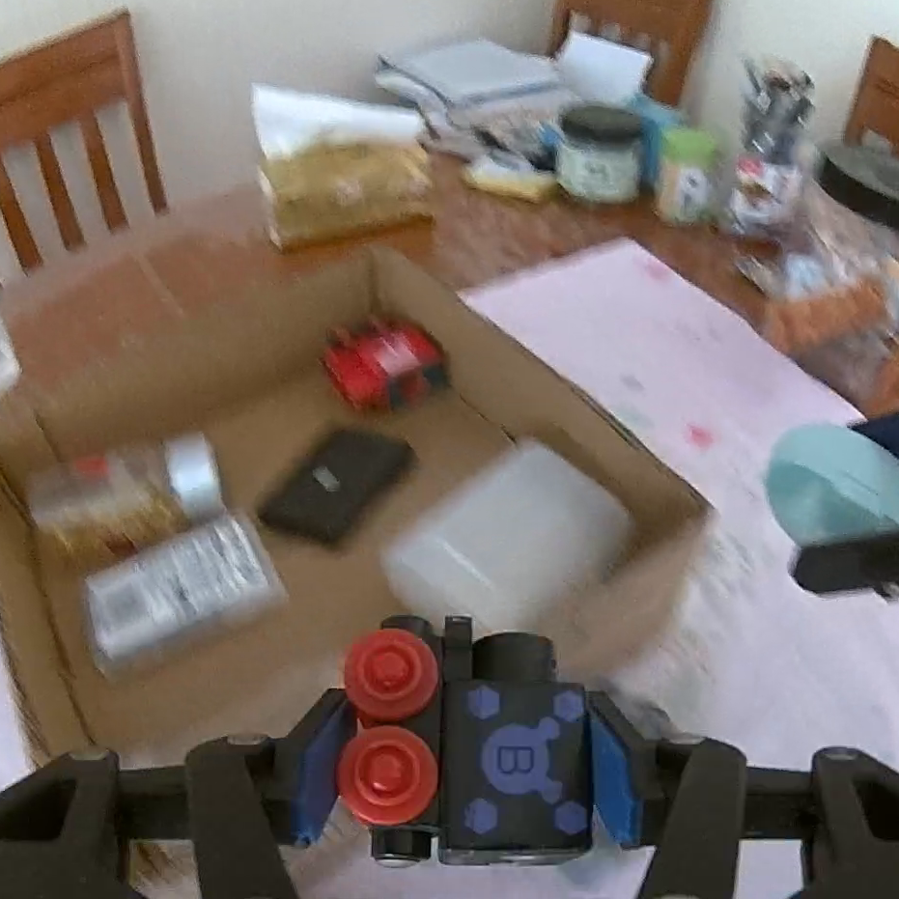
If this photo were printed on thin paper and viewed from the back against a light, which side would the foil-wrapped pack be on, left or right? right
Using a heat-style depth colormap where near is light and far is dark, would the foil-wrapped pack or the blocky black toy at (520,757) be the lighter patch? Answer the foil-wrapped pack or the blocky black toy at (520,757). the blocky black toy
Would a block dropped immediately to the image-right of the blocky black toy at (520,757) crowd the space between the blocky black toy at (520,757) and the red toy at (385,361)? no
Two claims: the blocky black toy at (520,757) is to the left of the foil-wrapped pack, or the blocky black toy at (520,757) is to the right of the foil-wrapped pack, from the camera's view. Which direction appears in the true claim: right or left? right
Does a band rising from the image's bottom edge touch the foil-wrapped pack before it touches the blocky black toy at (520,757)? no
